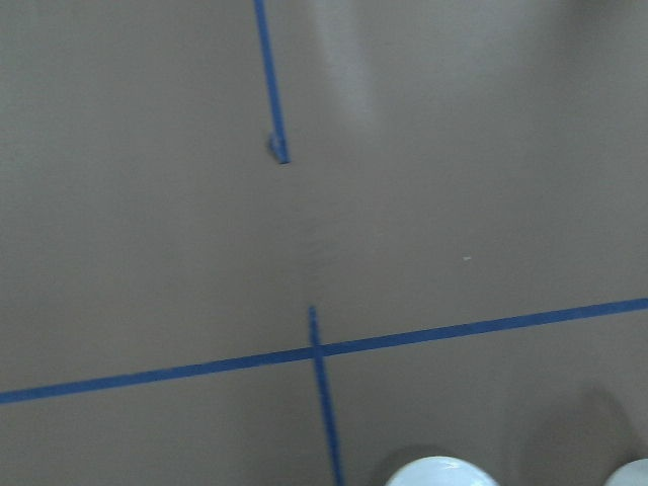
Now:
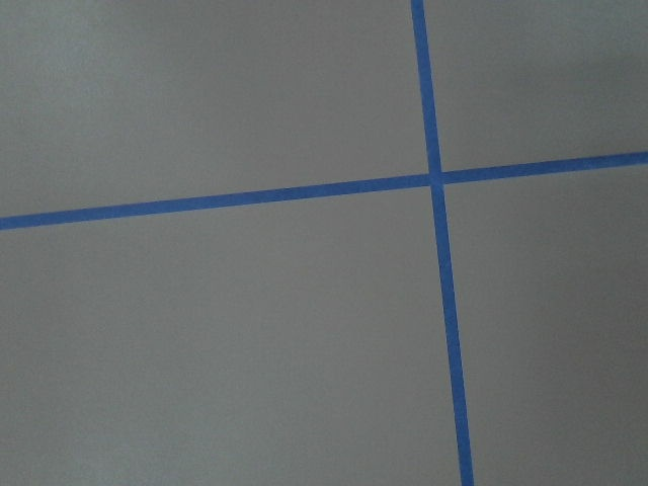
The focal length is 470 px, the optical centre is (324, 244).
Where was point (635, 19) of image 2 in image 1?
[482, 206]
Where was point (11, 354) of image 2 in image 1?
out of view
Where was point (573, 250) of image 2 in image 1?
[447, 421]
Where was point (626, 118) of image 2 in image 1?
[483, 297]
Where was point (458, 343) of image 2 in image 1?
out of view
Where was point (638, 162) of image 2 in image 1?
[500, 336]
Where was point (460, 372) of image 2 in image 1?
out of view
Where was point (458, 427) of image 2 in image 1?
out of view
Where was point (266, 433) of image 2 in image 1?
out of view
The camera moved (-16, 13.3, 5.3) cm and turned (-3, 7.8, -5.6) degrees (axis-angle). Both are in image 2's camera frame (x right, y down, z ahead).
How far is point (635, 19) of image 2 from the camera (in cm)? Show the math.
In image 1: (482, 206)
Lens distortion: small
Without the rotation = (482, 206) rotated by (3, -7.8, 5.6) degrees = (418, 195)
Disparity in x = 418 - 635 = -217 px
Pixels from centre = 418 - 324 = 94 px
Depth = (focal length · move right - pixels from centre · move ahead) / disparity = (470 · (-16) - 94 · 5.3) / (-217) = (-7520 - 498.2) / (-217) = -8018.2 / (-217) = 37.0 cm
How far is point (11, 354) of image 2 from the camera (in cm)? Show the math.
In image 1: out of view, so can't triangulate
Estimated depth ≈ 37.7 cm
